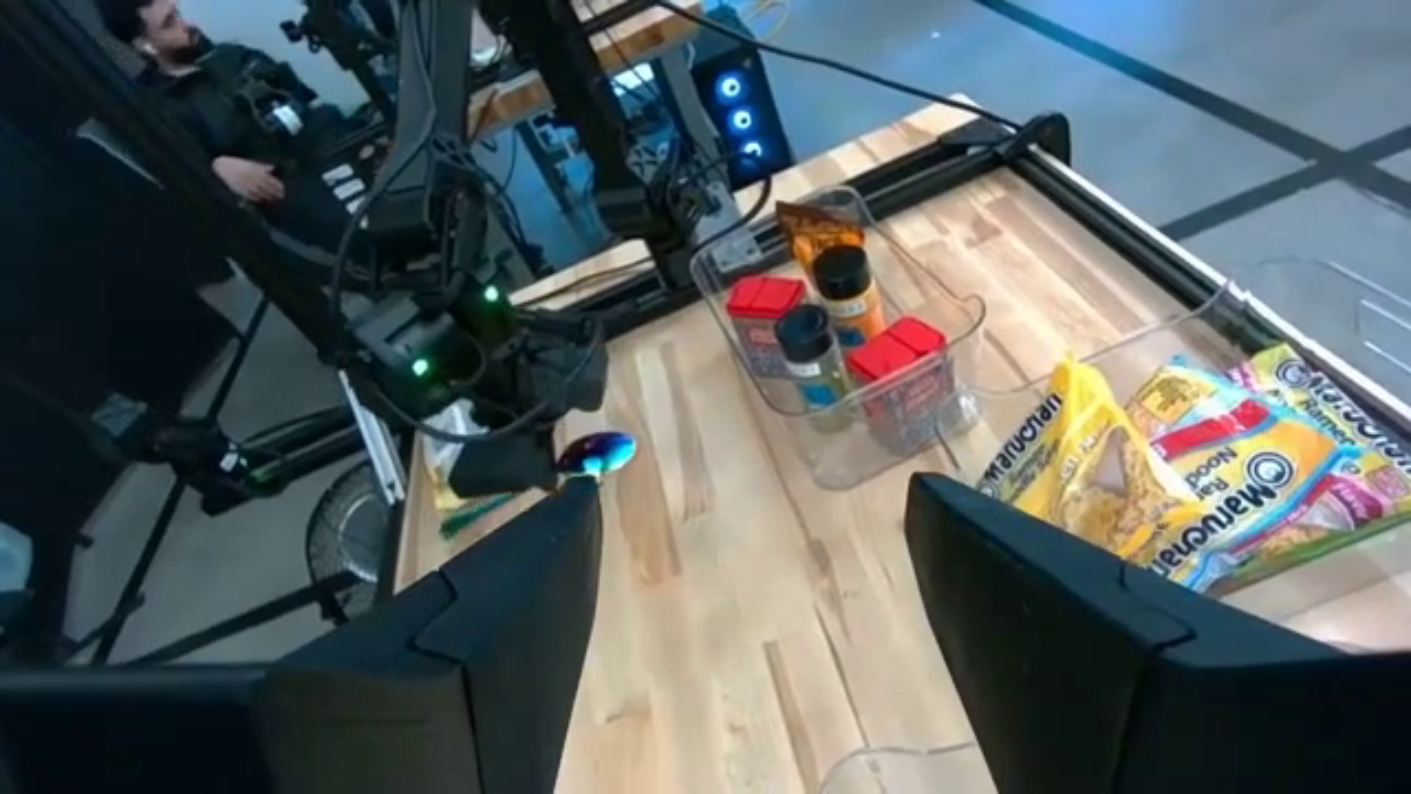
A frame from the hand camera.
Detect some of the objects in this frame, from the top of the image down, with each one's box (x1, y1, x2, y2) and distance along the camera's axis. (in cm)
- black computer tower: [692, 4, 794, 190], 233.7 cm
- clear plastic bin: [690, 187, 985, 490], 52.5 cm
- spice bottle: [814, 245, 886, 353], 56.3 cm
- clear plastic bin: [935, 258, 1411, 648], 39.7 cm
- red lidded container: [725, 276, 807, 377], 62.4 cm
- spice bottle: [774, 304, 851, 432], 55.1 cm
- red lidded container: [847, 318, 955, 454], 52.3 cm
- yellow snack bag: [977, 357, 1195, 558], 40.3 cm
- yellow snack bag: [1127, 364, 1382, 589], 38.8 cm

